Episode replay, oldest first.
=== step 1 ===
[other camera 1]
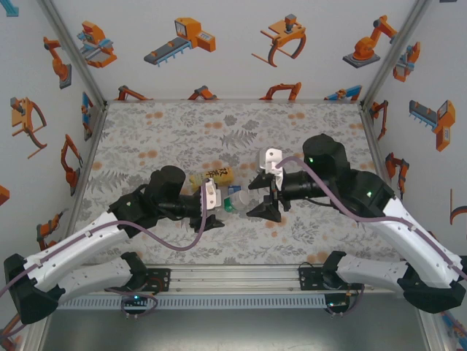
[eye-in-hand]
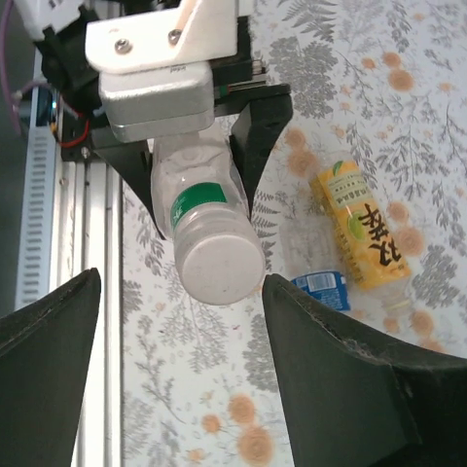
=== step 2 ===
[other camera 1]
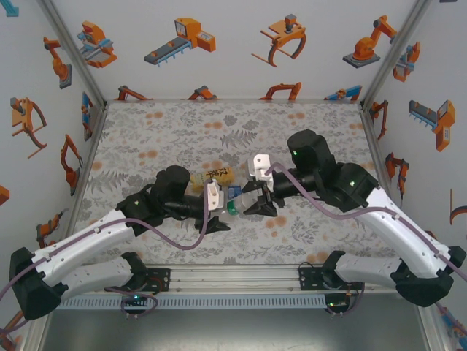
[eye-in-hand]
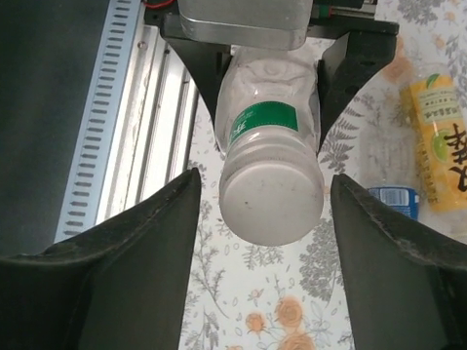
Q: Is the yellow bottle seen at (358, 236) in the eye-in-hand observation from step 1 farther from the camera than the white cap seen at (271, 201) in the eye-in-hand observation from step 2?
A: Yep
